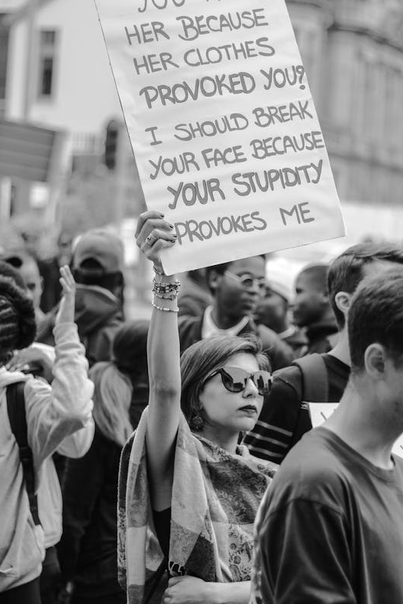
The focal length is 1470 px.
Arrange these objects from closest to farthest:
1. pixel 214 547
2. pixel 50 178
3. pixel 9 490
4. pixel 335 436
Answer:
pixel 335 436
pixel 214 547
pixel 9 490
pixel 50 178

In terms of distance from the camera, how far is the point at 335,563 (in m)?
2.78

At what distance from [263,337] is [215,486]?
2.91 metres

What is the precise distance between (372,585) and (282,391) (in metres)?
1.52

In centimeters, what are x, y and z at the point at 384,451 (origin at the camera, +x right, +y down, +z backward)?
(37, 30, -297)

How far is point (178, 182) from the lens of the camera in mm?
4149

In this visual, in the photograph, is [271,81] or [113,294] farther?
[113,294]

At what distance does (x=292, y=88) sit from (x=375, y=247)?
0.55 metres

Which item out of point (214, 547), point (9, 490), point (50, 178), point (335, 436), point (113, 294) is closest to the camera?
point (335, 436)

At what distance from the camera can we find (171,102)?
14.0 feet

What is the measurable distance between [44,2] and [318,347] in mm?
56412

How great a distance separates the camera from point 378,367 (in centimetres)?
289

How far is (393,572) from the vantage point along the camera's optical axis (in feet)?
9.44

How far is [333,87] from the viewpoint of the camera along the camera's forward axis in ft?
197

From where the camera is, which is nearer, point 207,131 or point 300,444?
point 300,444

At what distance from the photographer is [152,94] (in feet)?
14.0

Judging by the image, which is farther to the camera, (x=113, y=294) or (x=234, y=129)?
(x=113, y=294)

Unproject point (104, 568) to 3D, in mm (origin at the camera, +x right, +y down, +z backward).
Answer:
(-374, 1028, -5677)

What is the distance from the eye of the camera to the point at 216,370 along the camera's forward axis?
4.06 metres

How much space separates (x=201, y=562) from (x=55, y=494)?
1.20 metres

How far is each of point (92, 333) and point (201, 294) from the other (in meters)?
1.38

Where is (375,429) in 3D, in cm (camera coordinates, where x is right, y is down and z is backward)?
(35, 25, -292)

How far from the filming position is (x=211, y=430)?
407cm
